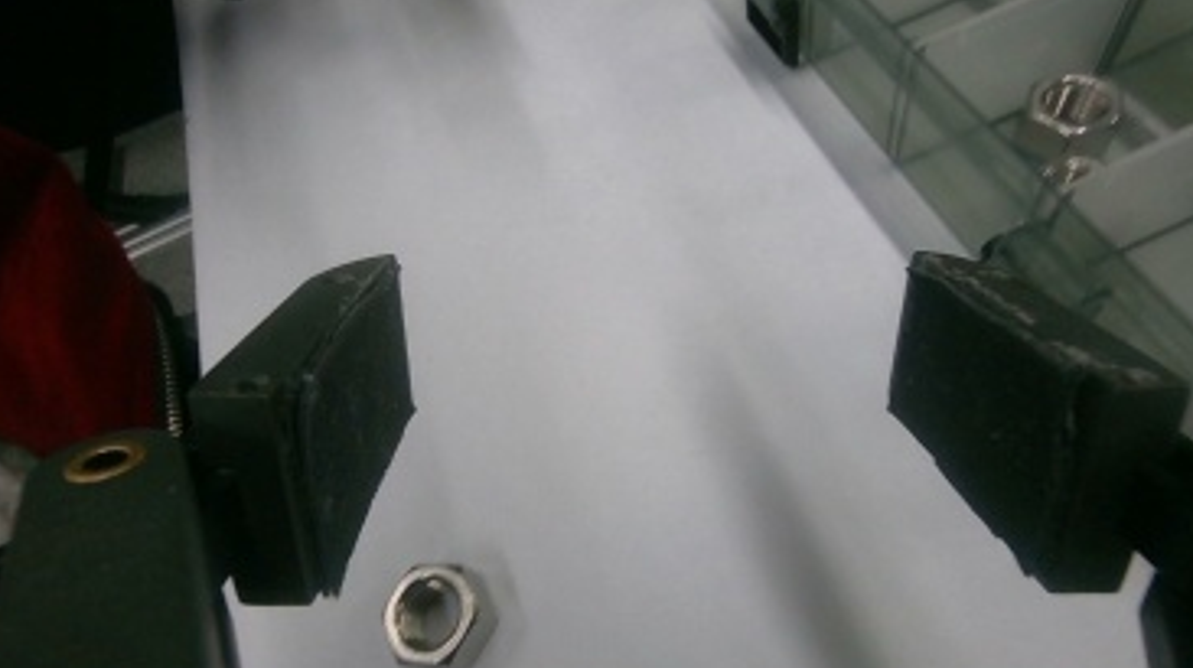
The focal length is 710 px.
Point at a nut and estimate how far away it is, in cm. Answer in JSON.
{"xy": [438, 617], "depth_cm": 15.9}
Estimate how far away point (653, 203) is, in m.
0.21
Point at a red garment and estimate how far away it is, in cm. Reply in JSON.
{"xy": [47, 324], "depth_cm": 22.5}
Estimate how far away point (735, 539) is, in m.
0.16
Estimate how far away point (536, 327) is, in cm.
19.4
